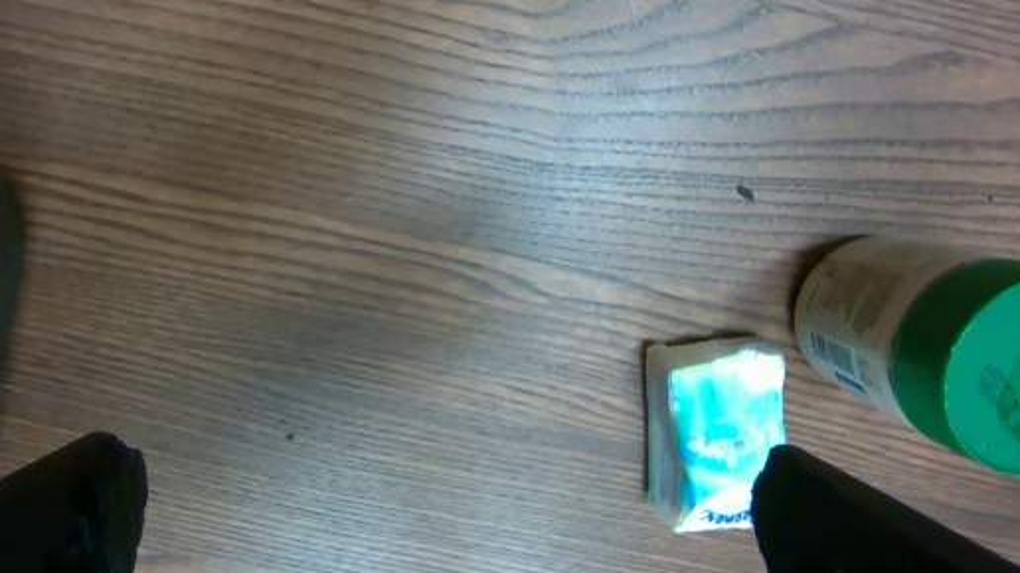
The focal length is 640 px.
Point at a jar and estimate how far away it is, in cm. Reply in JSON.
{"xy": [932, 323], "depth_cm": 20.1}
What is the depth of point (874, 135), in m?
0.266
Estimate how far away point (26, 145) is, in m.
0.257
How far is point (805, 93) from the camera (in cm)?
26.2
